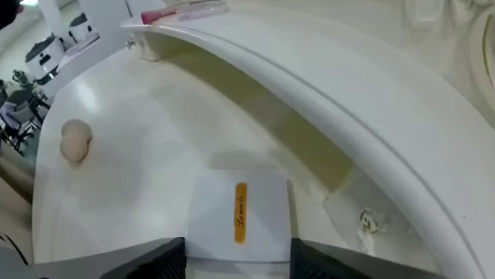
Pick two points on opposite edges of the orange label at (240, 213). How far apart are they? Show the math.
Physical size ≈ 4.0 cm
Edge pixels: (240, 183), (240, 243)
Size in pixels = 243 − 183 = 60 px
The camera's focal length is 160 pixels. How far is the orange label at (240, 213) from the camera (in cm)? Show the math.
Depth = focal length × physical size ÷ size in pixels = 160 × 4.0 ÷ 60 = 10.7 cm
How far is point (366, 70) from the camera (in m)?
0.07
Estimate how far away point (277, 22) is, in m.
0.11
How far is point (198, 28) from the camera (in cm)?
10.9
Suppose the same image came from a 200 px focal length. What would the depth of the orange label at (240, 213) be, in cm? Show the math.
Depth = focal length × physical size ÷ size in pixels = 200 × 4.0 ÷ 60 = 13.3 cm
